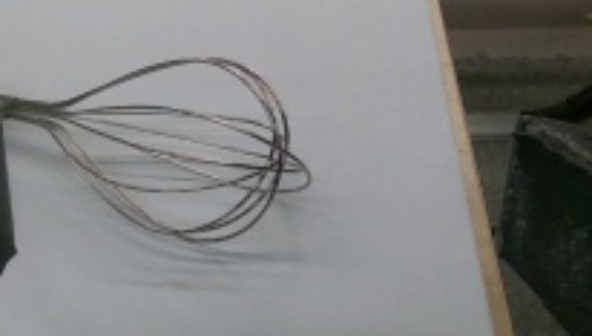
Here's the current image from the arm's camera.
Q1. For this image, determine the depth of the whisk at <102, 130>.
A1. around 24.9 cm

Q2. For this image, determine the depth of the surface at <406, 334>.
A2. around 16.1 cm

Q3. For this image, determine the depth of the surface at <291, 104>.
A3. around 25.0 cm

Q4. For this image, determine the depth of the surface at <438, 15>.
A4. around 30.4 cm

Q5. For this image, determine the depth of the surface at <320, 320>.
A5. around 16.6 cm

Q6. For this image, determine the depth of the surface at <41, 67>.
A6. around 30.3 cm

